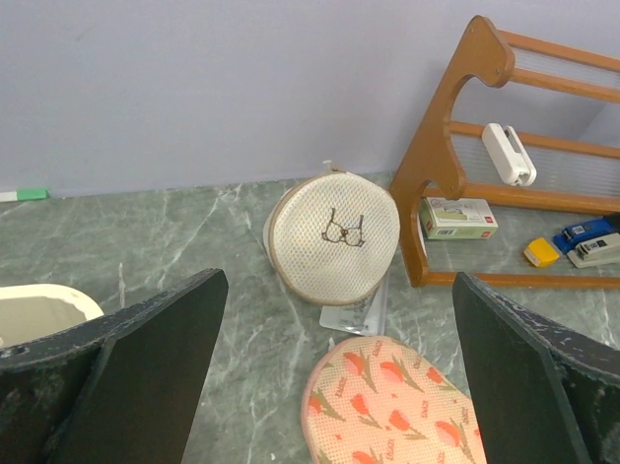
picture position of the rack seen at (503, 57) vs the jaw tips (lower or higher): Higher.
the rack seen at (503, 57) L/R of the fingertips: Right.
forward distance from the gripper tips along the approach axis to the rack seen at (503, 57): 332 mm.
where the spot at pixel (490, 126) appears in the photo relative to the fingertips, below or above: Above.
